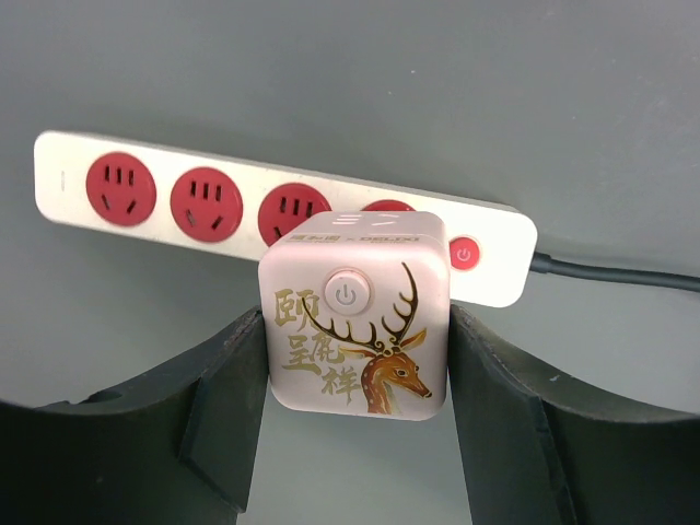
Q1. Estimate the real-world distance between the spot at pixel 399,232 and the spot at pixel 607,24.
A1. 15.4 centimeters or so.

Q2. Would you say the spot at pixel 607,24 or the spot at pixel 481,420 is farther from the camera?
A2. The spot at pixel 607,24 lies farther out.

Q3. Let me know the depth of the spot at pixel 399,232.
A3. 13.1 centimeters, roughly.

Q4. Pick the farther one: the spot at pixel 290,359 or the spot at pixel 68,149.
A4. Farther: the spot at pixel 68,149

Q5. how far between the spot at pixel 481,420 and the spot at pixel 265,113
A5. Around 17.9 centimeters.

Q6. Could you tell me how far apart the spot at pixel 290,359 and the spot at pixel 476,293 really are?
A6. About 10.5 centimeters apart.

